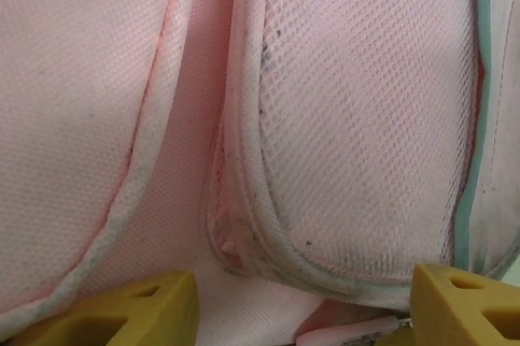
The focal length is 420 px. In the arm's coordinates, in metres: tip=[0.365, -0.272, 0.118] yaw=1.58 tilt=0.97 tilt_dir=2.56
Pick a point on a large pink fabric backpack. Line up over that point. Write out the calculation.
Large pink fabric backpack: at (287, 88)
Spot straight below the gripper: (300, 284)
Error right in the image ≈ -0.016 m
Error up in the image ≈ 0.038 m
Image right, in the arm's axes = (cos(yaw), sin(yaw)) = (cos(1.58), sin(1.58)) = (-0.009, 1.000)
Image up, in the arm's axes = (-sin(yaw), cos(yaw)) = (-1.000, -0.009)
Move = error right × image right + error up × image up = -0.016 × (-0.009, 1.000) + 0.038 × (-1.000, -0.009) = (-0.038, -0.016) m
Target = tip + move = (0.365, -0.272) + (-0.038, -0.016) = (0.327, -0.288) m
Length of the move = √((-0.038)² + (-0.016)²) = 0.041 m
Already lined up (within 0.02 m)? 0.041 ≥ 0.02, so no
